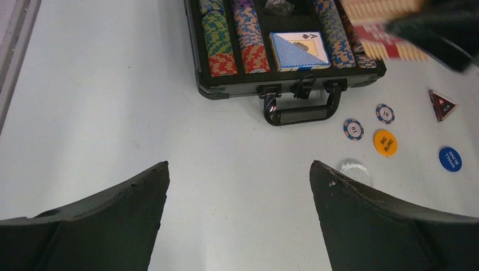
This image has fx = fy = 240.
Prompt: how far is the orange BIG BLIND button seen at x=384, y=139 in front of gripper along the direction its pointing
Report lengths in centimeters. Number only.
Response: 20.2

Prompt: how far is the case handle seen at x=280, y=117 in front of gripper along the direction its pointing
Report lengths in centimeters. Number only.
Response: 19.3

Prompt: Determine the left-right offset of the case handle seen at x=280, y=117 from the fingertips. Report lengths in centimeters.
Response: 6.5 right

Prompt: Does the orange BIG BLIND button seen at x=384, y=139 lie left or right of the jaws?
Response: right

